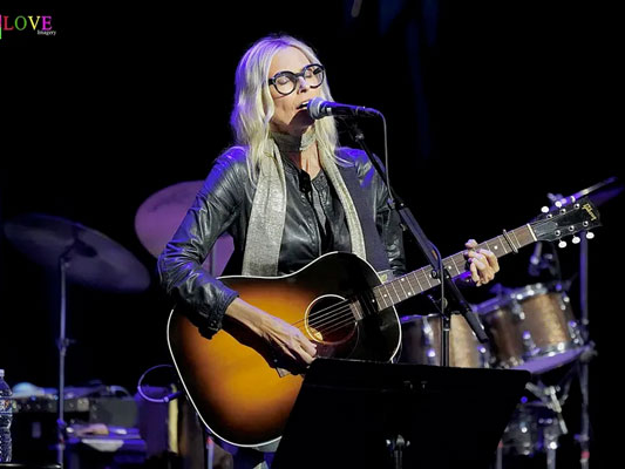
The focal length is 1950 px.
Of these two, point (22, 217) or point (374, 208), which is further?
point (22, 217)

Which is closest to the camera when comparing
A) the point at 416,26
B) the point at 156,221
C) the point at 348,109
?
the point at 348,109

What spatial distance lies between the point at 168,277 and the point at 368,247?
89 cm

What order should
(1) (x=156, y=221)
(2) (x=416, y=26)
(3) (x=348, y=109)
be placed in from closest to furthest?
(3) (x=348, y=109) → (1) (x=156, y=221) → (2) (x=416, y=26)

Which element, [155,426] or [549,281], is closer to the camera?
[155,426]

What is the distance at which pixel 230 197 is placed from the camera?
805cm

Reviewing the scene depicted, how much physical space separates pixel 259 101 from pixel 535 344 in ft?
21.1

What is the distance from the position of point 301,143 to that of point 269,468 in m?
1.57

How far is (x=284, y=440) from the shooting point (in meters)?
6.39

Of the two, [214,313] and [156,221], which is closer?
[214,313]

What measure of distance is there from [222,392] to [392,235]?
130cm

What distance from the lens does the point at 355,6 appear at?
14.3m

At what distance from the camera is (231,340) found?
768 cm

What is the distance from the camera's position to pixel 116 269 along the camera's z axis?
1314 cm

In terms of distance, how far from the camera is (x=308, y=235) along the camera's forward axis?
8.07m

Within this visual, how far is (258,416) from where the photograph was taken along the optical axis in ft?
24.6

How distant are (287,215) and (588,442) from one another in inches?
269

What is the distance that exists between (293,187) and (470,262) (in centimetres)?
94

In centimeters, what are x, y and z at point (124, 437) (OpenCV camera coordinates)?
(-124, 135, 1292)

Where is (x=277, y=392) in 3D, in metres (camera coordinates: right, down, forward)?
(-0.14, 0.61, 7.51)

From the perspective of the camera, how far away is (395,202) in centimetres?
725

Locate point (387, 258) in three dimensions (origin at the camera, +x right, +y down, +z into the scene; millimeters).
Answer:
(315, 101, 8197)

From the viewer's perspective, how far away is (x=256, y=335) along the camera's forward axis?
24.7 feet
